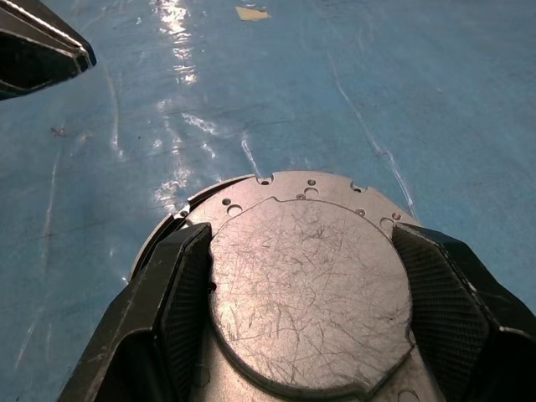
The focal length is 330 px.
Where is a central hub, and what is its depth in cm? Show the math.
Pixel: (311, 301)
Opposite edges: (212, 297), (409, 297)
Size in pixels = 409 - 212 = 197 px
Actual size: about 5.0 cm
Depth = focal length * actual size / size in pixels = 330 * 5.0 / 197 = 8.4 cm
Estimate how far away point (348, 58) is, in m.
0.224
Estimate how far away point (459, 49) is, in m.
0.229
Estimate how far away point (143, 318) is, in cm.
6.0
